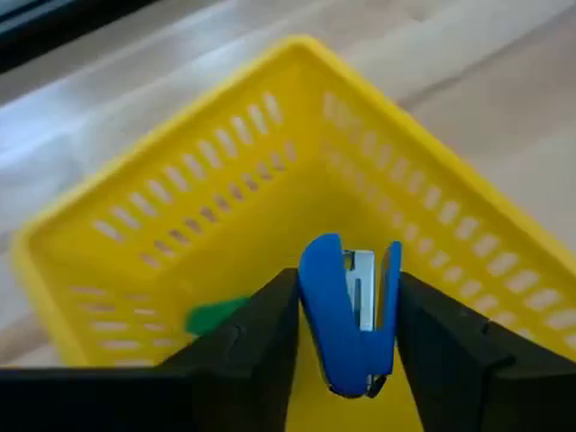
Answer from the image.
**Question:** From where this photo was taken, how far away is pixel (521, 216)?
**Answer:** Roughly 10.2 centimetres

**Question:** Does pixel (442, 162) lie beyond 30 centimetres of the camera? Return a boolean.
**Answer:** False

**Question:** Can you tell me which is farther away, pixel (263, 348) or pixel (130, 378)?
**Answer:** Pixel (263, 348)

